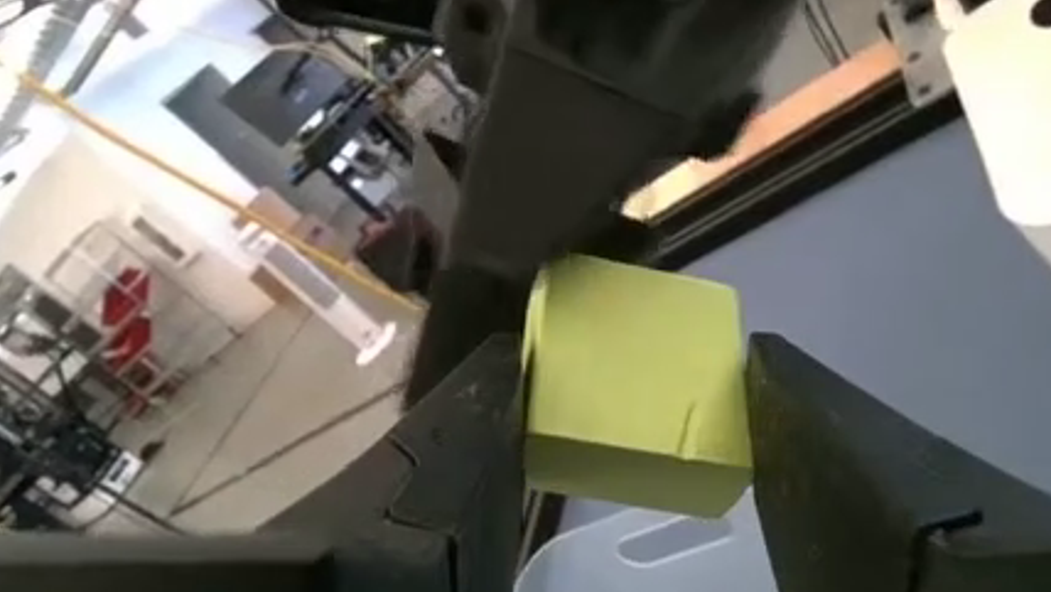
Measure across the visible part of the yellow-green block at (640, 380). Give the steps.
Actual size ≈ 3.1 cm
Edges: (621, 502), (658, 272)
Size in pixels = √((658 - 621)² + (502 - 272)²) = 233 px
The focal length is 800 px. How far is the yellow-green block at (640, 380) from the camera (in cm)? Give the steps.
Distance from the camera = focal length × actual size / size in pixels = 800 × 3.1 / 233 = 10.6 cm
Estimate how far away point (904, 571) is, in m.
0.063
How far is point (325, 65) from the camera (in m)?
4.326
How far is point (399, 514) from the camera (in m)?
0.062
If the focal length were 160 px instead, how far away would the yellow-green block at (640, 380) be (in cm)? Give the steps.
Distance from the camera = focal length × actual size / size in pixels = 160 × 3.1 / 233 = 2.1 cm
